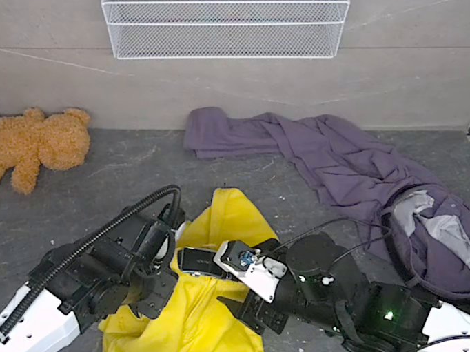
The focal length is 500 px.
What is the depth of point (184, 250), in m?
0.757
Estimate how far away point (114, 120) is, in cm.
123.9
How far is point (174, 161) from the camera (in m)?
1.172
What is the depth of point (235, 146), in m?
1.186
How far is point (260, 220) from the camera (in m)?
1.048
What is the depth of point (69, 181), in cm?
113.6
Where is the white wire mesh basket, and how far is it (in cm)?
(145, 20), 95.3 cm
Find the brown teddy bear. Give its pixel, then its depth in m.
(21, 144), 1.076 m
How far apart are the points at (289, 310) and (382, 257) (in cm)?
43.5
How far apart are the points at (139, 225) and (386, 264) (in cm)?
62.1
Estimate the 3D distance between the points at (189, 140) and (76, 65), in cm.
30.4
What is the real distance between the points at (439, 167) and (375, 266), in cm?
33.3
